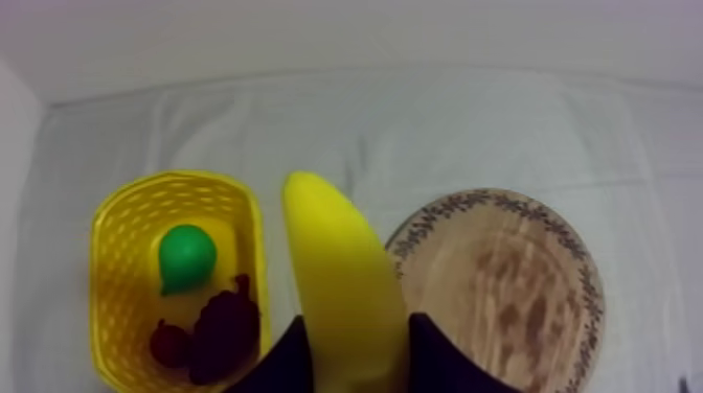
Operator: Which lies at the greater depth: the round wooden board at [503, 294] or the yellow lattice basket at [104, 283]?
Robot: round wooden board
